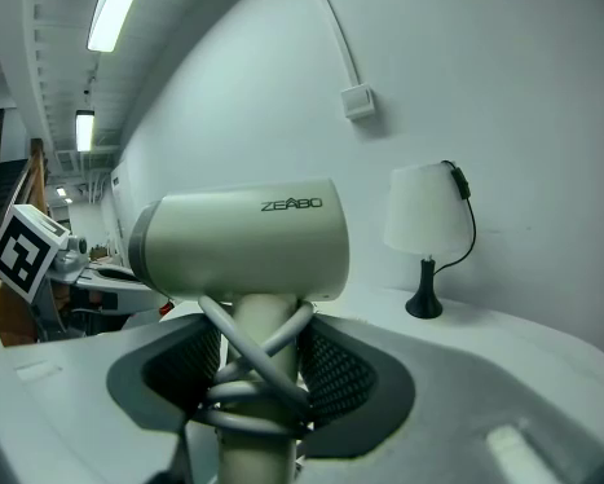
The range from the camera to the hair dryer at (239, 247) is 3 inches.
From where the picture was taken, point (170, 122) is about 43 inches away.
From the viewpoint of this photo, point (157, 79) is 43 inches away.
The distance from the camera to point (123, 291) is 6 inches.
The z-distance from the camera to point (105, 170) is 99 inches.
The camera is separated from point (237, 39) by 25 inches.
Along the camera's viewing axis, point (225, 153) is 34 inches out.
